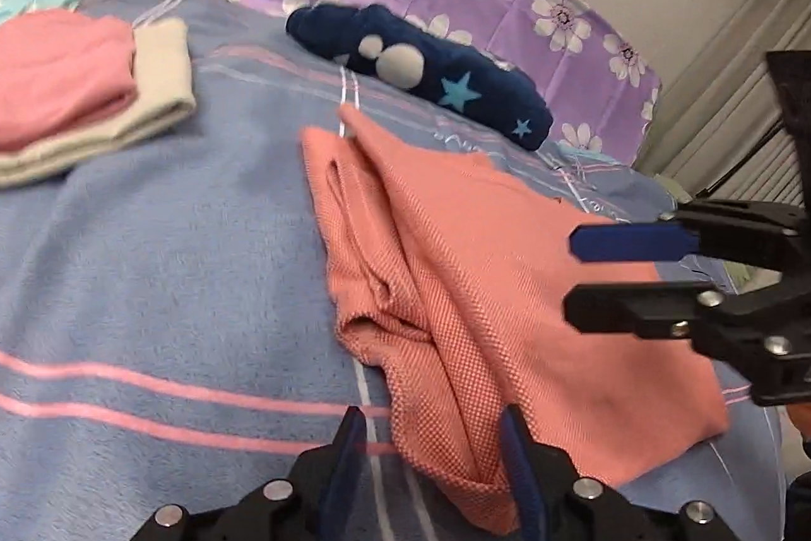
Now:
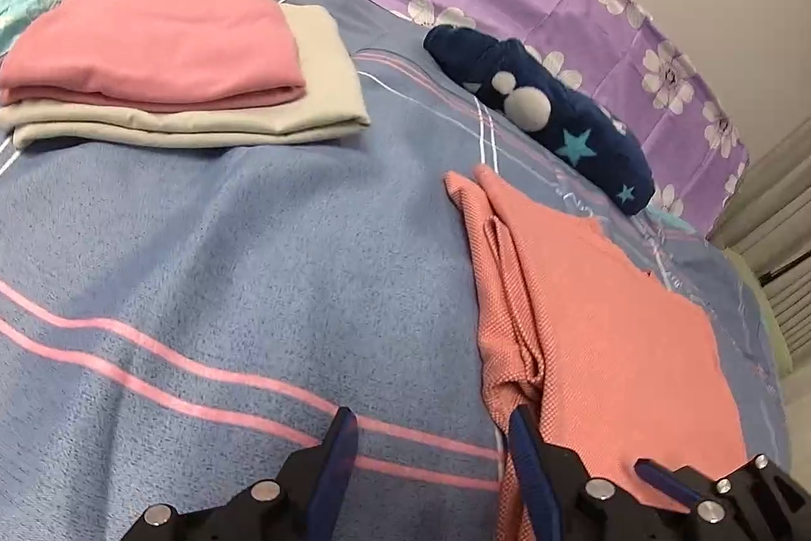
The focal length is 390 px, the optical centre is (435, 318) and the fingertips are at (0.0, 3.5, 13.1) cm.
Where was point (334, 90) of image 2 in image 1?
[164, 84]
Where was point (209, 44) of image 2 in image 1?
[57, 78]
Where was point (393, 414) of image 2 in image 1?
[218, 379]
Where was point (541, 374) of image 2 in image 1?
[412, 306]
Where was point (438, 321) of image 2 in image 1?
[269, 276]
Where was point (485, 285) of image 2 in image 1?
[326, 228]
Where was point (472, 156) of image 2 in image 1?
[328, 118]
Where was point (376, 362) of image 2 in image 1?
[198, 329]
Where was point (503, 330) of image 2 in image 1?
[349, 267]
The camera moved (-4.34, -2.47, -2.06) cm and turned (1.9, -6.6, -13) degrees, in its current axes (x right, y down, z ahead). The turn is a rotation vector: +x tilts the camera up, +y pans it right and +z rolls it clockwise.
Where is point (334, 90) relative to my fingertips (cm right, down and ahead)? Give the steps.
In image 1: (164, 84)
Lens distortion: too large to triangulate
Estimated depth: about 19.1 cm
Right of the camera: about -5.8 cm
Down from the camera: about -13.1 cm
Offset = (right, down, depth) - fingertips = (-5.8, -13.1, 19.1) - (0.0, 3.5, 13.1) = (-5.8, -16.6, 6.0) cm
Is that point where the fingertips would close? no
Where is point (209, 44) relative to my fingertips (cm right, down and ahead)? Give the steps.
In image 1: (57, 78)
Lens distortion: too large to triangulate
Estimated depth: about 16.2 cm
Right of the camera: about -13.8 cm
Down from the camera: about -16.6 cm
Offset = (right, down, depth) - fingertips = (-13.8, -16.6, 16.2) - (0.0, 3.5, 13.1) = (-13.8, -20.1, 3.1) cm
Is that point where the fingertips would close? no
